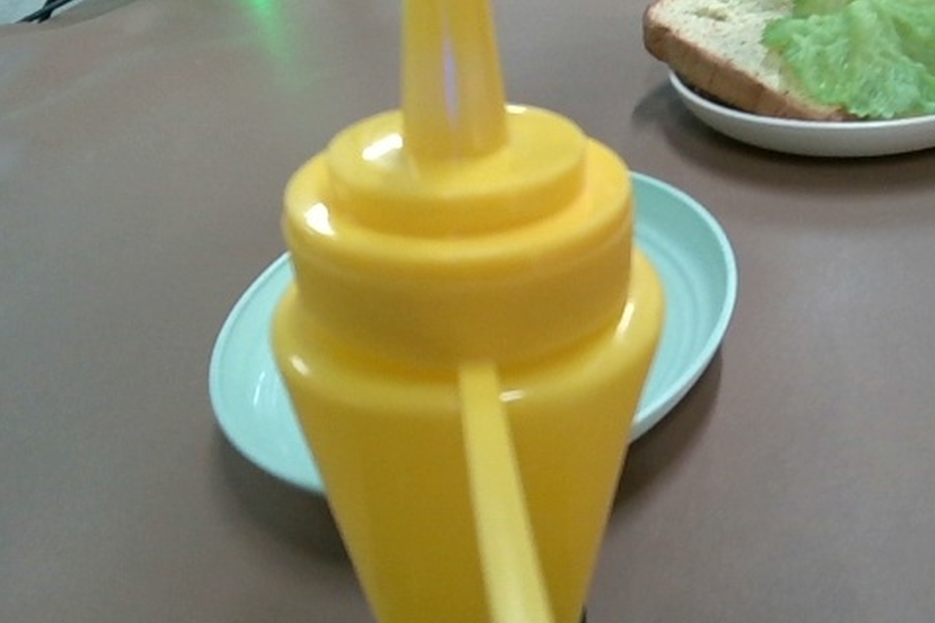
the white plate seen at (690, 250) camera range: 29.8 cm
